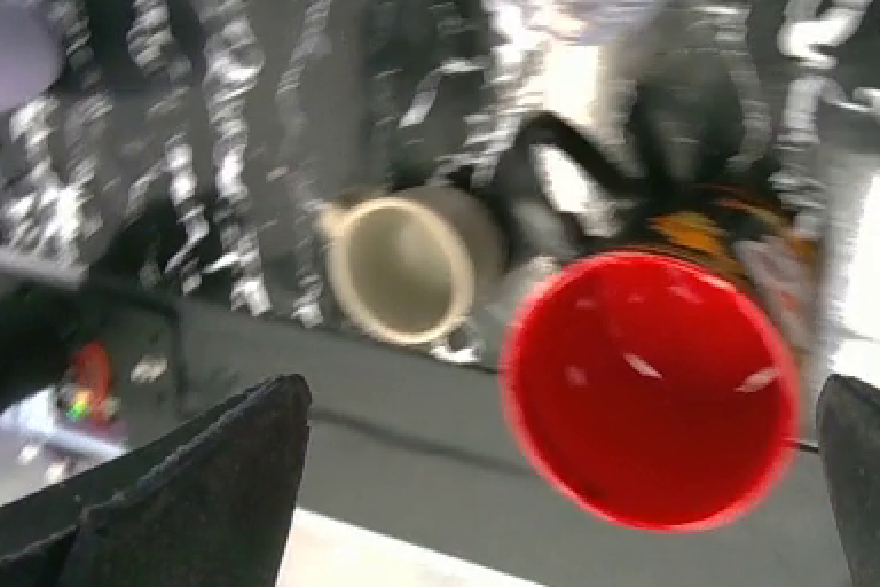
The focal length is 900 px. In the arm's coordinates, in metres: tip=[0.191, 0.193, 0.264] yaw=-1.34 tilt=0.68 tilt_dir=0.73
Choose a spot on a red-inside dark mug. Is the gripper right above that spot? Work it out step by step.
Red-inside dark mug: at (656, 358)
Where the gripper would land: (783, 165)
Gap right in the image ≈ -0.043 m
Gap up in the image ≈ -0.080 m
Image right, in the arm's axes = (cos(yaw), sin(yaw)) = (cos(-1.34), sin(-1.34)) = (0.229, -0.973)
Image up, in the arm's axes = (-sin(yaw), cos(yaw)) = (0.973, 0.229)
Move = gap right × image right + gap up × image up = -0.043 × (0.229, -0.973) + (-0.080) × (0.973, 0.229) = (-0.088, 0.024) m
Goal = tip + move = (0.191, 0.193) + (-0.088, 0.024) = (0.103, 0.217) m
Length of the move = √((-0.088)² + 0.024²) = 0.091 m
Lined up (within 0.02 m)? 0.091 ≥ 0.02, so no
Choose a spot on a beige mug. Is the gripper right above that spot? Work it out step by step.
Beige mug: at (415, 255)
Where the gripper would land: (783, 165)
Gap right in the image ≈ -0.175 m
Gap up in the image ≈ -0.052 m
Image right, in the arm's axes = (cos(yaw), sin(yaw)) = (cos(-1.34), sin(-1.34)) = (0.229, -0.973)
Image up, in the arm's axes = (-sin(yaw), cos(yaw)) = (0.973, 0.229)
Move = gap right × image right + gap up × image up = -0.175 × (0.229, -0.973) + (-0.052) × (0.973, 0.229) = (-0.091, 0.158) m
Goal = tip + move = (0.191, 0.193) + (-0.091, 0.158) = (0.100, 0.351) m
Length of the move = √((-0.091)² + 0.158²) = 0.182 m
Lined up (within 0.02 m)? 0.182 ≥ 0.02, so no
